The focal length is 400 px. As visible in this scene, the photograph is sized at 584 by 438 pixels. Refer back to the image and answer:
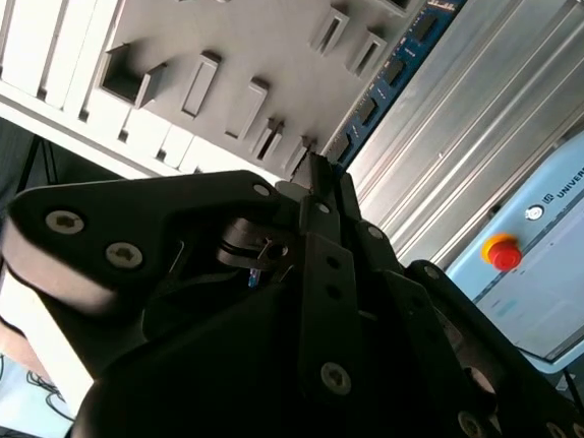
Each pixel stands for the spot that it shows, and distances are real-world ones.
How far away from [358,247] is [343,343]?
0.165ft

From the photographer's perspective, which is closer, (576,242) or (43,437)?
(576,242)

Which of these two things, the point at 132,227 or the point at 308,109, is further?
the point at 308,109

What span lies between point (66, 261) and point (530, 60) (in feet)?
1.305

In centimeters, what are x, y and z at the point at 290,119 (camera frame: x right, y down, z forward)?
(-0.1, -9.2, 37.2)

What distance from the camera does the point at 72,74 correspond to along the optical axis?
361 mm

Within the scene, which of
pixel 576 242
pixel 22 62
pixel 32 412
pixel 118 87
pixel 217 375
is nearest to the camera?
pixel 217 375

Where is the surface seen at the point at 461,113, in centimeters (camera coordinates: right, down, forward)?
(15.8, -9.8, 37.0)

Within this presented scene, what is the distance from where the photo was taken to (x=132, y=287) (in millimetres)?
71

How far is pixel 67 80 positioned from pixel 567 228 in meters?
0.500

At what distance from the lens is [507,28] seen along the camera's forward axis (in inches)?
13.05

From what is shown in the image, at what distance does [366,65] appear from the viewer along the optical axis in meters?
0.326

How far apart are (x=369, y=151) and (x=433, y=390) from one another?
0.338 meters

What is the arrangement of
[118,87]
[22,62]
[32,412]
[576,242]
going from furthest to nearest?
[32,412]
[576,242]
[22,62]
[118,87]

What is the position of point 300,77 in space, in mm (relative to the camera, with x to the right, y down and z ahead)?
(8, -124, 351)

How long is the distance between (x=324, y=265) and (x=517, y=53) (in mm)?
346

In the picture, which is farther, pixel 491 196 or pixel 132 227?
pixel 491 196

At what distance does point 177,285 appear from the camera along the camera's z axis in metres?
0.100

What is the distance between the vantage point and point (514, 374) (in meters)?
0.094

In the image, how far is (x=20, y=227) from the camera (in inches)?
2.76

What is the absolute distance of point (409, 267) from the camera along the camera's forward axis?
0.126 metres

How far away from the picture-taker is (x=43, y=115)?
38.2 centimetres

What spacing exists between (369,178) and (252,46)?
0.554 feet
